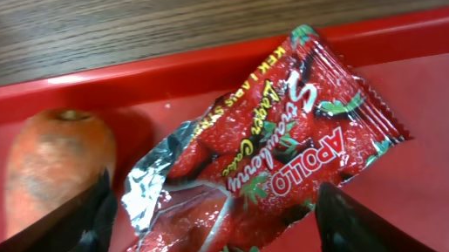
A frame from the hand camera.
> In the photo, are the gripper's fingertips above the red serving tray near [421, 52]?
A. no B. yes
A
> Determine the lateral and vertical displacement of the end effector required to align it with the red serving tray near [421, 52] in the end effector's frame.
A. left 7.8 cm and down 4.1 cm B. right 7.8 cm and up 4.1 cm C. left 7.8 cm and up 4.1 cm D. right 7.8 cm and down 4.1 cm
B
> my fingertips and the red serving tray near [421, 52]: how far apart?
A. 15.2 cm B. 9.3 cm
B
